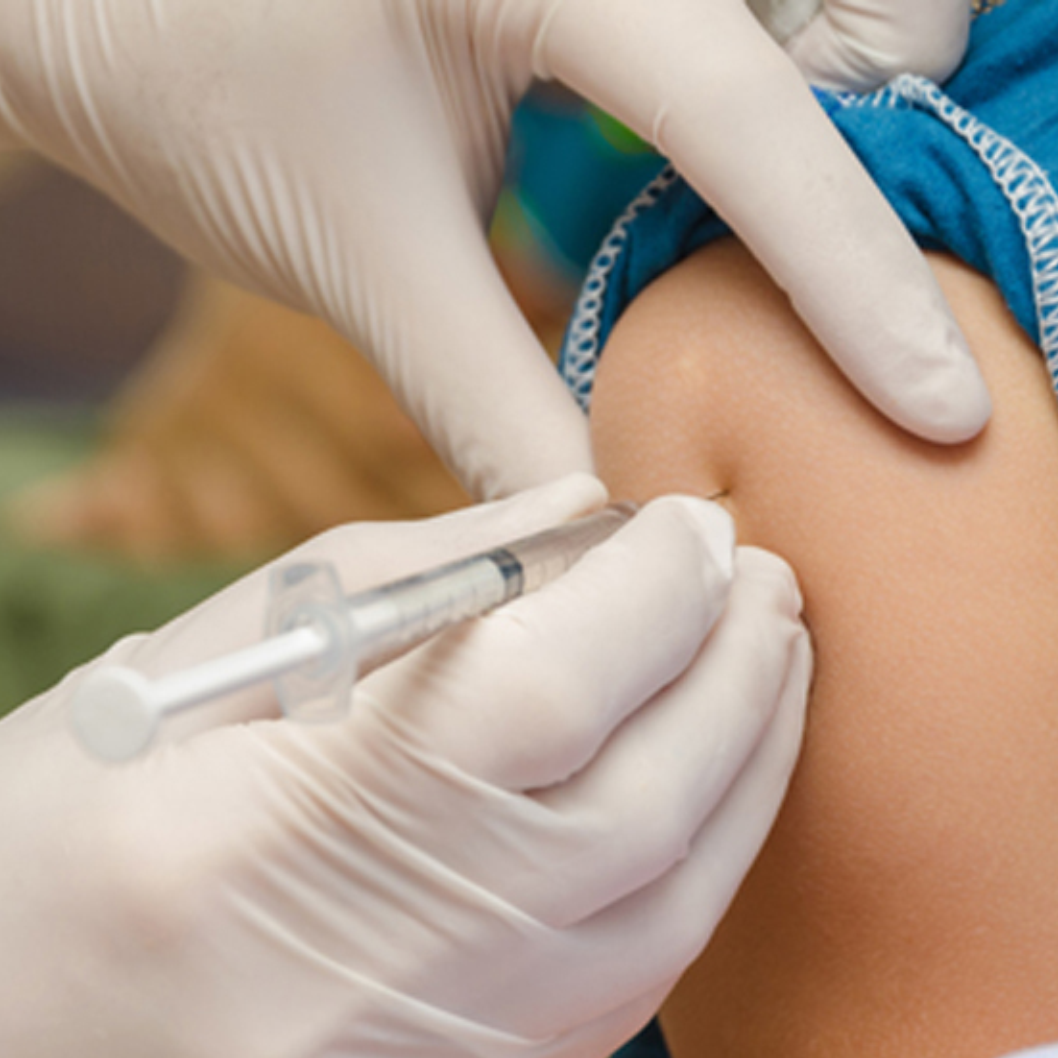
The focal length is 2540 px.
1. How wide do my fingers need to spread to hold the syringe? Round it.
about 0.02 meters
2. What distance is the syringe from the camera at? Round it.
about 0.37 meters
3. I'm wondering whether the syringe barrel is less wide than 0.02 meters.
yes
